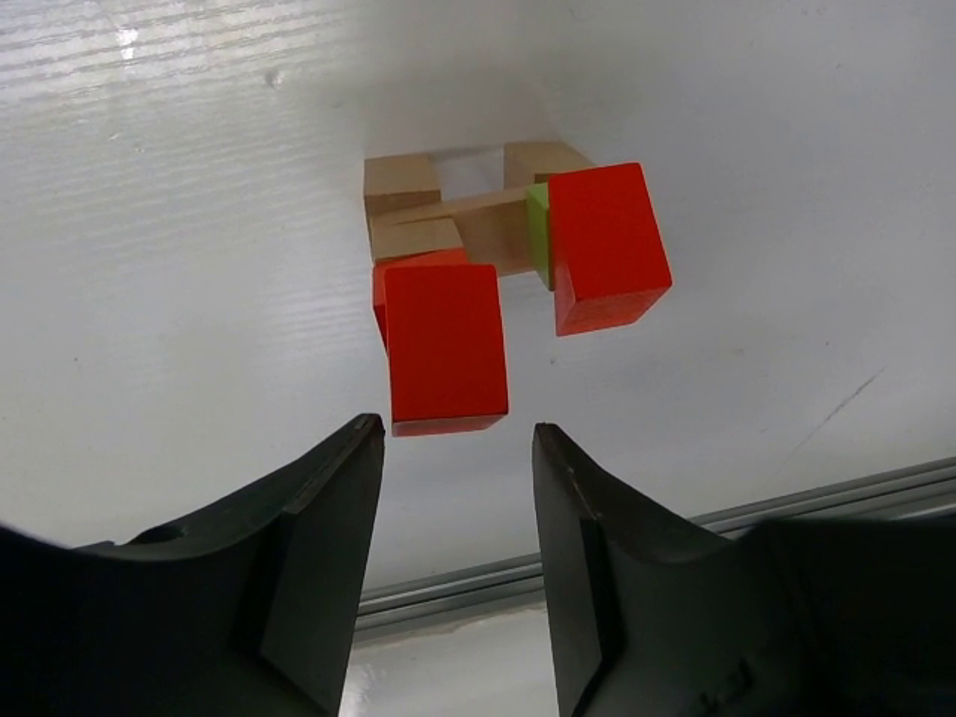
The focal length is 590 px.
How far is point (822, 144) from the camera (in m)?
0.250
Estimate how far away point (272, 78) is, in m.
0.206
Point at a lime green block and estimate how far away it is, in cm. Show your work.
Location: (539, 208)
Edges: (537, 184), (542, 281)
Size in the image = √((542 - 537)² + (281 - 184)²) = 97 px
Physical size ≈ 2.8 cm
Distance = focal length × physical size / size in the image = 590 × 2.8 / 97 = 17.0 cm
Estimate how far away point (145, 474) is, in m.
0.284
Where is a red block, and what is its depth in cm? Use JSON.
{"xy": [613, 272], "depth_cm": 14.6}
